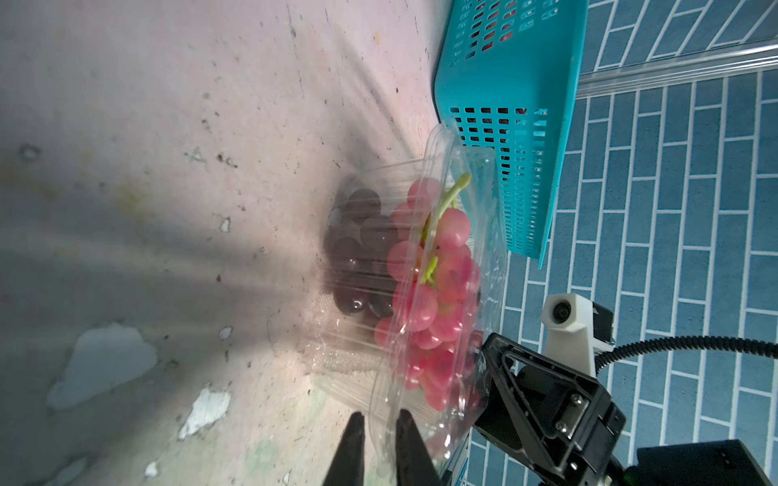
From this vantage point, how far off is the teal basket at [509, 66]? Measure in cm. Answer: 19 cm
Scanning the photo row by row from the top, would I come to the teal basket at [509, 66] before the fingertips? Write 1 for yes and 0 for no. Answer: 1
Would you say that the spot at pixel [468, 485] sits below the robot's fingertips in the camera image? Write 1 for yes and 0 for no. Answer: 1
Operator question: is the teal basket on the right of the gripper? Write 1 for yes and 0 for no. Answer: 1
